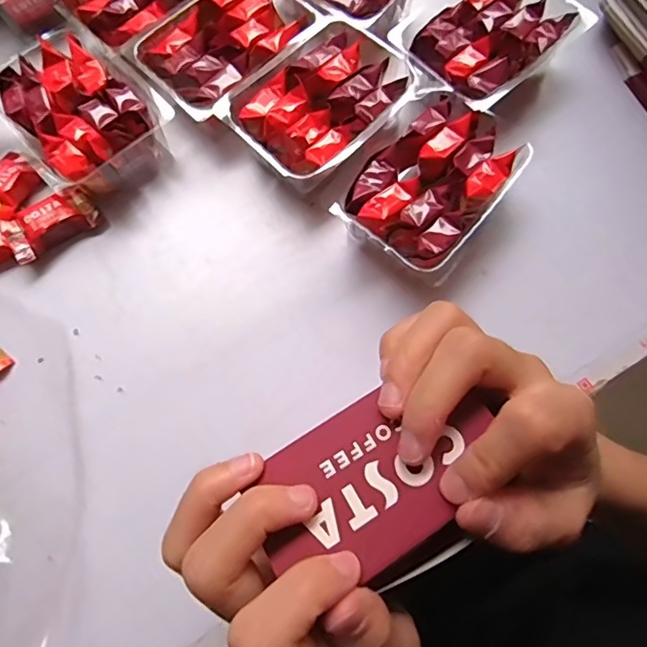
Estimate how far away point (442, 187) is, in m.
0.305
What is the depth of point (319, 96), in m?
0.330
